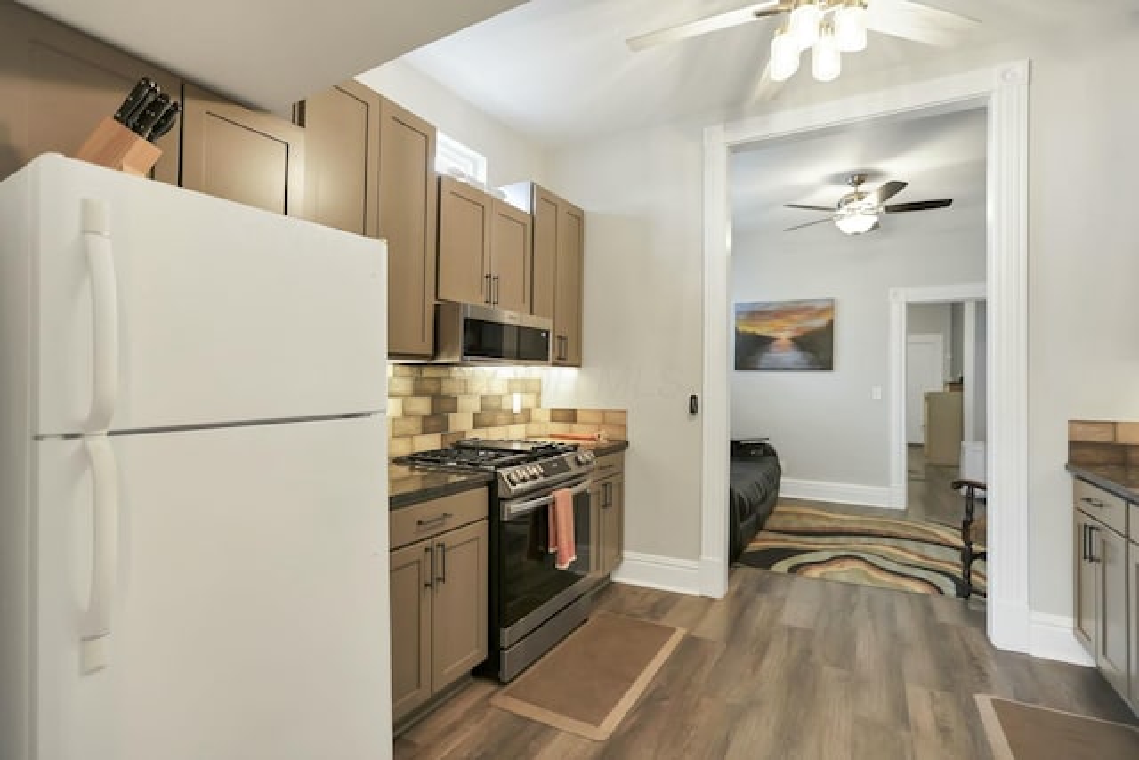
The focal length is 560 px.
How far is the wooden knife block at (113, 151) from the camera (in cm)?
120.2
